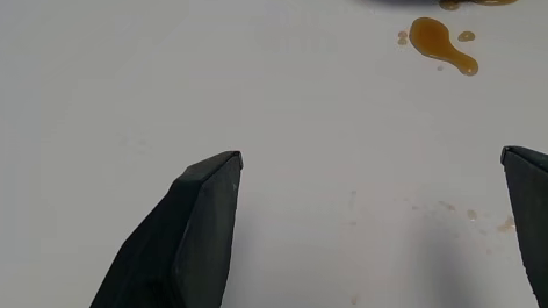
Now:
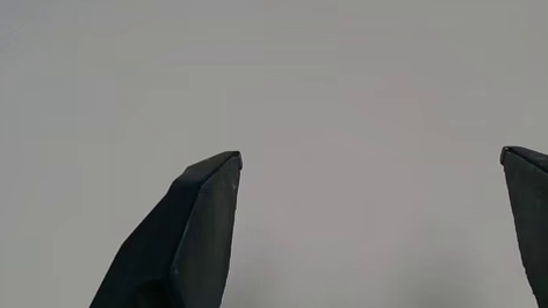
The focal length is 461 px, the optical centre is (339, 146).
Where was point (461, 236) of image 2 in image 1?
[333, 164]
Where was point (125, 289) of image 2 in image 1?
on the gripper
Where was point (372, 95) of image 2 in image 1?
[229, 22]
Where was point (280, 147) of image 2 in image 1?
[124, 90]
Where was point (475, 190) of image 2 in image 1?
[346, 112]
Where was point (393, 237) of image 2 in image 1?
[259, 176]
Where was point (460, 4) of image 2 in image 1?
out of view
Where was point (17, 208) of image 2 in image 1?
out of view
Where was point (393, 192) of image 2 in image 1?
[257, 126]
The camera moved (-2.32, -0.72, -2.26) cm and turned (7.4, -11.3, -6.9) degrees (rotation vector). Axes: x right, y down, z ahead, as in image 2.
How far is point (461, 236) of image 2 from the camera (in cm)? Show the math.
Match in image 1: (333, 164)
Lens distortion: small
With the camera's turn undone = (333, 164) rotated by (-7.4, 11.3, 6.9) degrees = (419, 230)
Parallax in x = 419 - 461 = -42 px
Pixels from centre = 419 - 339 = 80 px
Depth = (focal length * move right - pixels from centre * move ahead) / parallax = (461 * (-2.32) - 80 * (-2.26)) / (-42) = (-1069.52 - (-180.8)) / (-42) = -888.72 / (-42) = 21.2 cm
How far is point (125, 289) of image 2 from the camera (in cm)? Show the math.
Match in image 1: it moves with the camera, so can't triangulate
Estimated depth ≈ 7.5 cm
